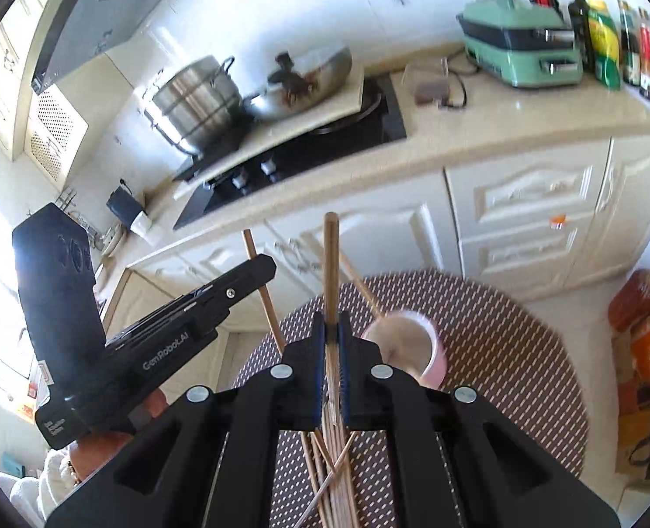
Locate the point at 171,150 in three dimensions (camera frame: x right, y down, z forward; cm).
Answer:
(-78.9, -56.4, 112.0)

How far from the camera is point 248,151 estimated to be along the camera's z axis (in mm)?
595

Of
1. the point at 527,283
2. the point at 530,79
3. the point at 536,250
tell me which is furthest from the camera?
the point at 527,283

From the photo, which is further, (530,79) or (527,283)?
(527,283)

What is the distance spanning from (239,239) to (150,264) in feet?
1.603

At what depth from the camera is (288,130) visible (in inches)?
21.29

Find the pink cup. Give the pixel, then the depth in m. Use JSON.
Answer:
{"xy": [417, 347], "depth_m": 0.268}

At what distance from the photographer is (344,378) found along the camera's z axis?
0.080 m

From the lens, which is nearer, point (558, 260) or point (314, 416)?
point (314, 416)

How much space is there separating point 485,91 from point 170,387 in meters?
1.619

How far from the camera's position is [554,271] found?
611 millimetres

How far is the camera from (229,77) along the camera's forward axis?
2.013 feet

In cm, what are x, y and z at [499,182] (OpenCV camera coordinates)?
(33.2, -15.2, 41.8)

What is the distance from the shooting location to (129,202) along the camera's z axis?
1118mm

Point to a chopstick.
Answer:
(360, 284)

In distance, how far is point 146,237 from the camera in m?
0.956

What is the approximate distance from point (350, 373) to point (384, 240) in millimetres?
551

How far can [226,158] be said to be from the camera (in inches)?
25.45

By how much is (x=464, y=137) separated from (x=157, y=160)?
143.1cm
